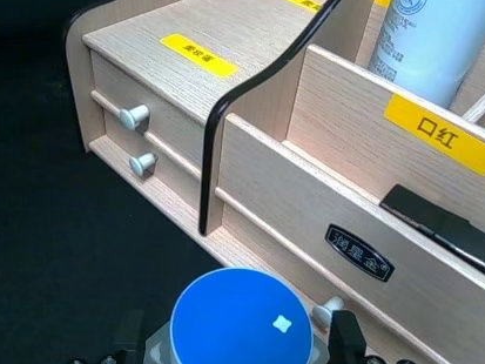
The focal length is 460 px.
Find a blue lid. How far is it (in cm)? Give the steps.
Pixel: (241, 336)
Edges: (170, 334), (311, 334)
Size in the image = 311 - 170 = 141 px
Physical size ≈ 5.2 cm
Distance = focal length · physical size / size in the image = 460 · 5.2 / 141 = 17.0 cm
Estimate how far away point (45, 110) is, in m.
0.343
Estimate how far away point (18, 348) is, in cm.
21.7
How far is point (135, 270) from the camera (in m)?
0.250
